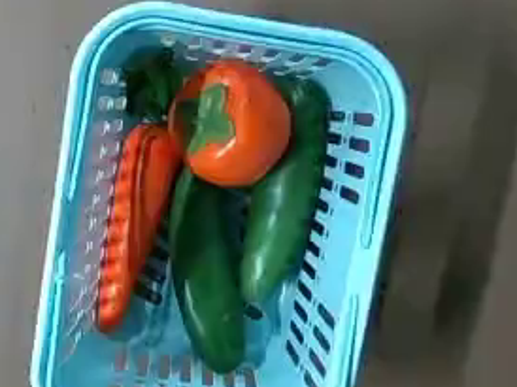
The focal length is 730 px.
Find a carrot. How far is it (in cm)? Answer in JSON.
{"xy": [150, 167], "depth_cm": 54.1}
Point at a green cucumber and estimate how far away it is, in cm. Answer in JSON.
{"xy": [278, 212], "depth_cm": 55.2}
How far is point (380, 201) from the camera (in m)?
0.443
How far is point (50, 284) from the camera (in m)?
0.442
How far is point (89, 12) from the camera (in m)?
0.563
